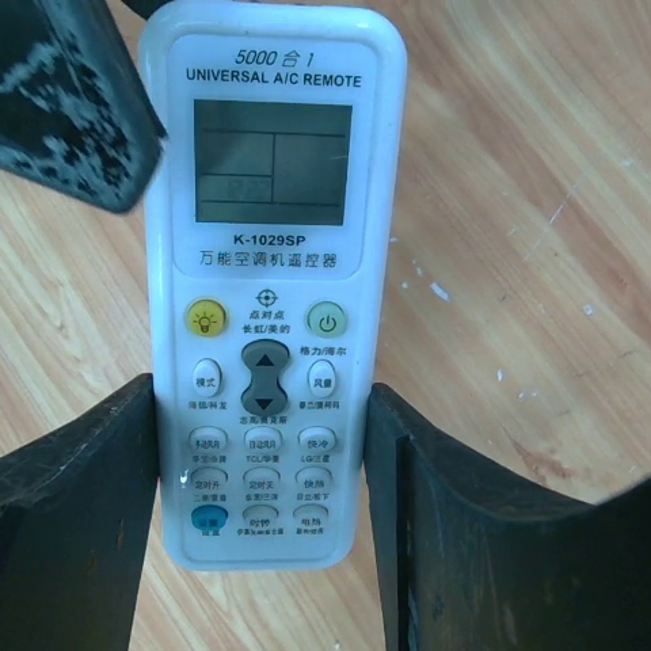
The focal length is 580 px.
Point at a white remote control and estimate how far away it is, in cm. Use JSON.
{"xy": [273, 77], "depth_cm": 10.3}
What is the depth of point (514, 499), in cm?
7.3
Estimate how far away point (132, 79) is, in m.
0.069
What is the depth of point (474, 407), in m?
0.218
